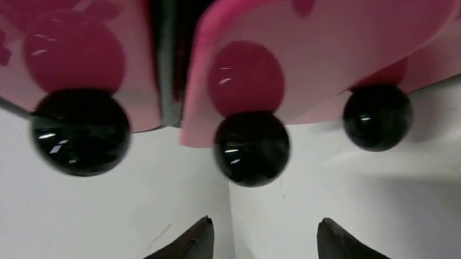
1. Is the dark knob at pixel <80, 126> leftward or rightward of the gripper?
left
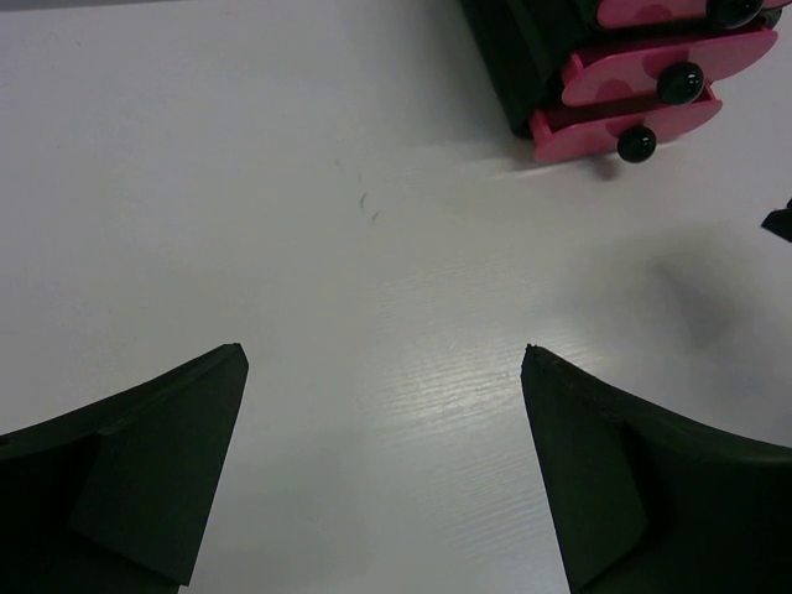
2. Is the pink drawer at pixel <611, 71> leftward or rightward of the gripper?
right
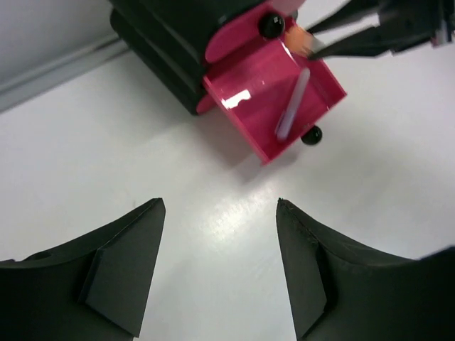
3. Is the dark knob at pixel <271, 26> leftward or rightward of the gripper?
right
